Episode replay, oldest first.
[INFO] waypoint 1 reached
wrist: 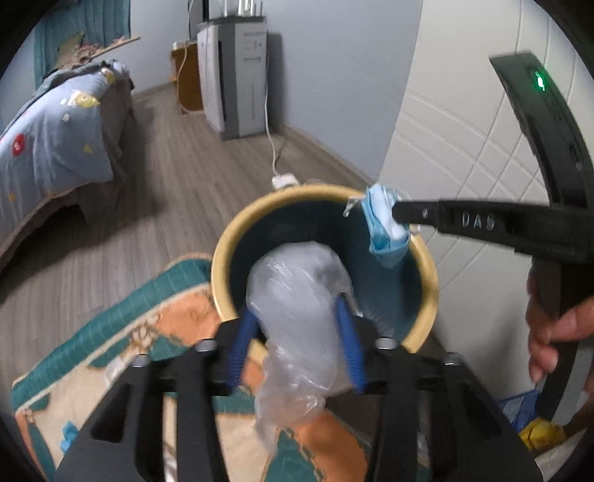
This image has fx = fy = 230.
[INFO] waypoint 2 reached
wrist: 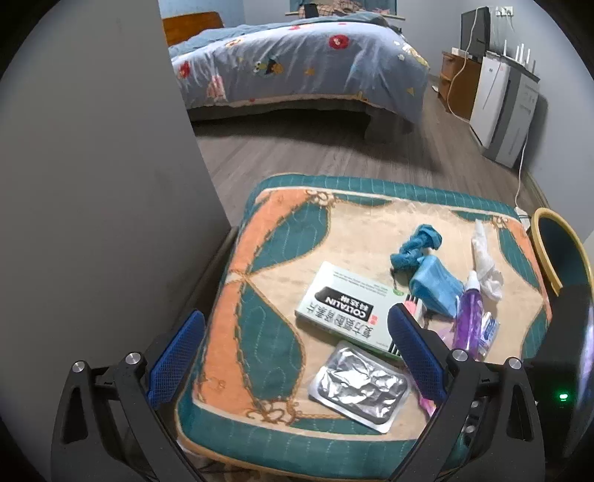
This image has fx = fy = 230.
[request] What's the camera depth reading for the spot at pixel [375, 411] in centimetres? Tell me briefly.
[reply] Maybe 16.7 cm.
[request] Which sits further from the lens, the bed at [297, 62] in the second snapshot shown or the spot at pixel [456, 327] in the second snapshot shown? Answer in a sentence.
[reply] That would be the bed at [297, 62] in the second snapshot shown.
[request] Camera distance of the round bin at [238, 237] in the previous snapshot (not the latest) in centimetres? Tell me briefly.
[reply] Roughly 26.2 cm.
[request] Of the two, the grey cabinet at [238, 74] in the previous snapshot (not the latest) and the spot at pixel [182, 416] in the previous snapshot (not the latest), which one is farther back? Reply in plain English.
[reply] The grey cabinet at [238, 74] in the previous snapshot (not the latest), by depth.
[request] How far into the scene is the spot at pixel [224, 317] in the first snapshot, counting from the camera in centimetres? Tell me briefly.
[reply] Approximately 19.4 cm.
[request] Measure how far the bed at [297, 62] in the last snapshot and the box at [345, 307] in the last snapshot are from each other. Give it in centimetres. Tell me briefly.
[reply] ~93.5 cm
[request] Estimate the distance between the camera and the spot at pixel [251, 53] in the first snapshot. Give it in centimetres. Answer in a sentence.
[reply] The spot at pixel [251, 53] in the first snapshot sits about 68.2 cm away.
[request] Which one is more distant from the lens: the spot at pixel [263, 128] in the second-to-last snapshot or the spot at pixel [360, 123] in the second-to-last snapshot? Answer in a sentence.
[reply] The spot at pixel [263, 128] in the second-to-last snapshot is more distant.
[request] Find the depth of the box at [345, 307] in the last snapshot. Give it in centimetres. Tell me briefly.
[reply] Estimated at 22.6 cm.
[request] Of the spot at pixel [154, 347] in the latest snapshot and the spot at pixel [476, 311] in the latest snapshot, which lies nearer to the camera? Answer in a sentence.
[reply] The spot at pixel [154, 347] in the latest snapshot is closer to the camera.
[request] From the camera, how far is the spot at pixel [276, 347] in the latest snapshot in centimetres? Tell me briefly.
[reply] About 22.3 cm.
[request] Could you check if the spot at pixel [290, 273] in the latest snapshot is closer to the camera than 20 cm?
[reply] no
